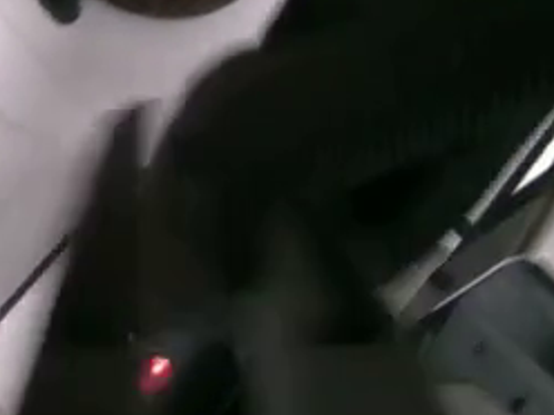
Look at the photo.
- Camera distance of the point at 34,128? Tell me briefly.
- The range from the camera to the point at 34,128 is 82.5cm.
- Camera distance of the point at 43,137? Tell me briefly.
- The range from the camera to the point at 43,137 is 82.7cm.
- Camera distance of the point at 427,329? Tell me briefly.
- The range from the camera to the point at 427,329 is 39.1cm.
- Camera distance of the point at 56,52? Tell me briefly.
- The range from the camera to the point at 56,52 is 85.0cm.
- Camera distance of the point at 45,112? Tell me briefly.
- The range from the camera to the point at 45,112 is 83.3cm.
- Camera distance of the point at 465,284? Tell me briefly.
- The range from the camera to the point at 465,284 is 38.7cm.
